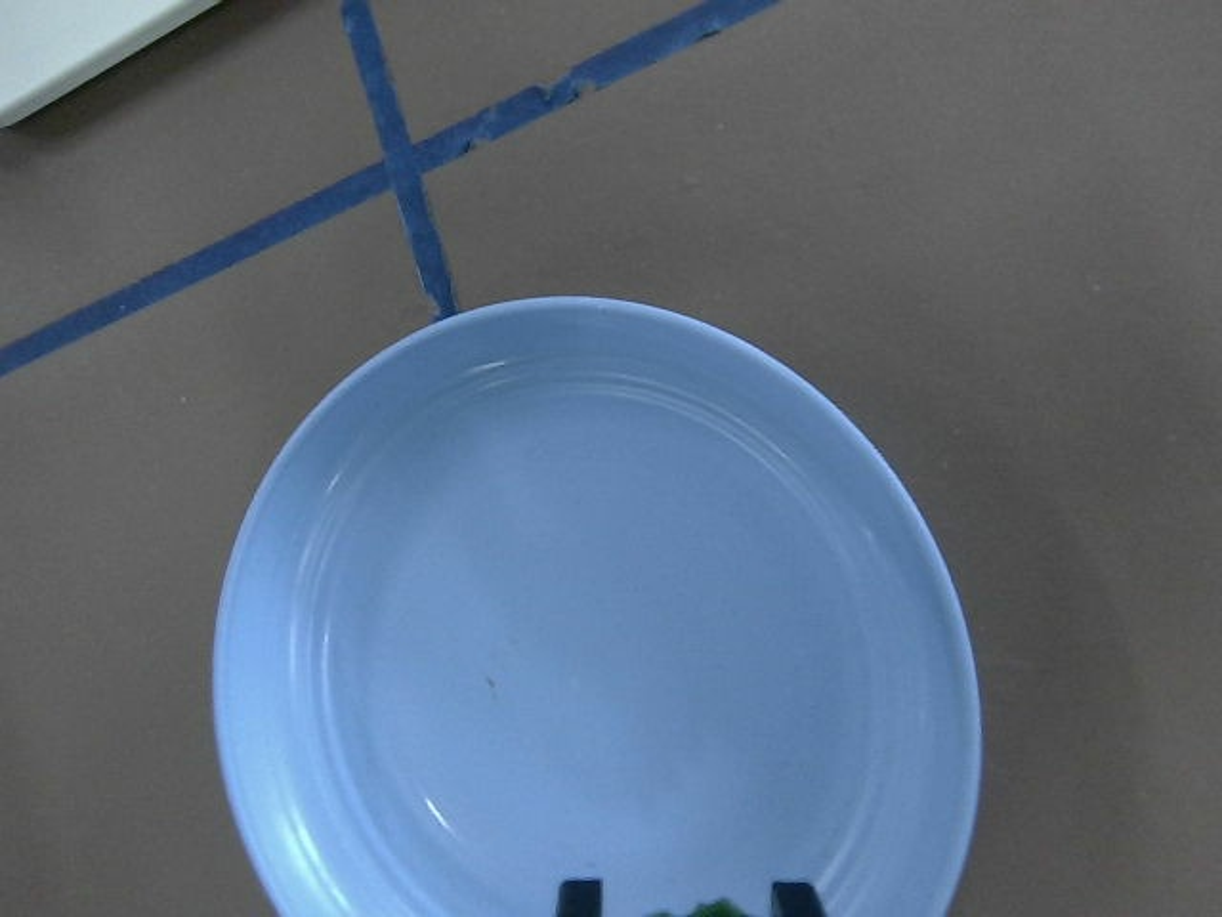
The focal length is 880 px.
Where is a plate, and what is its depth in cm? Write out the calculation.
Location: (571, 629)
Edges: (220, 607), (959, 607)
Size in the image = 959 - 220 = 739 px
Physical size ~ 19.5 cm
Depth = focal length * physical size / size in the image = 880 * 19.5 / 739 = 23.2 cm
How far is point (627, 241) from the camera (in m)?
0.24
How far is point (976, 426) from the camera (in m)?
0.21
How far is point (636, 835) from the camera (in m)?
0.23
